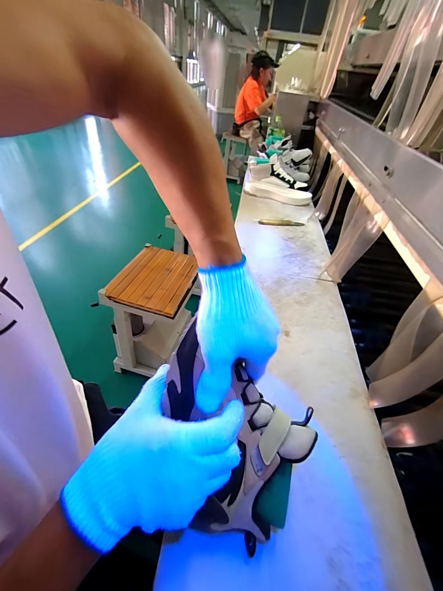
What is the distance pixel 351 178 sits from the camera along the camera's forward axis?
0.784m

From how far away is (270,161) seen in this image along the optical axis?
1.144 meters

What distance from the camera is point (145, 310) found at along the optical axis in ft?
3.088

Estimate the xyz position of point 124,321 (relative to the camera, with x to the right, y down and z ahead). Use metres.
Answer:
(-0.367, 0.097, 1.012)

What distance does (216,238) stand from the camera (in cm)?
25.8

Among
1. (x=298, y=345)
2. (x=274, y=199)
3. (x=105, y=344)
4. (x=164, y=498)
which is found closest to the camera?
(x=164, y=498)

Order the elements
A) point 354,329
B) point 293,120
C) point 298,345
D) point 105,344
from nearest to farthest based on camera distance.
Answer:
point 298,345 → point 354,329 → point 293,120 → point 105,344

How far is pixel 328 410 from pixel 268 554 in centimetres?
21.1

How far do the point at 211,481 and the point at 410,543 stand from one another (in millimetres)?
277

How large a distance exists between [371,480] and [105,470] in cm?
34.6

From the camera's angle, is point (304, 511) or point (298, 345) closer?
point (304, 511)

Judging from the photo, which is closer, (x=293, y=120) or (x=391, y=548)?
(x=391, y=548)

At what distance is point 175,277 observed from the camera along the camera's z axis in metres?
1.078

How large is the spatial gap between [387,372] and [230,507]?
329 millimetres

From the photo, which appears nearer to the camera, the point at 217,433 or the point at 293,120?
the point at 217,433

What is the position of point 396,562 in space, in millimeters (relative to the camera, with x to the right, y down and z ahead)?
(198, 303, 303)

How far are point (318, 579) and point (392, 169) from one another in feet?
2.214

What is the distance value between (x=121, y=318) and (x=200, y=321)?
0.819 metres

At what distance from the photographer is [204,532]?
0.307 m

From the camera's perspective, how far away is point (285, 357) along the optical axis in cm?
51.1

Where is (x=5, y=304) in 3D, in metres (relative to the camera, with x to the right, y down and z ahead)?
(-0.158, 0.007, 0.195)

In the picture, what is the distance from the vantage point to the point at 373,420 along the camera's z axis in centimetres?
43.6

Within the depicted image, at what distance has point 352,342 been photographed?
1.804 ft
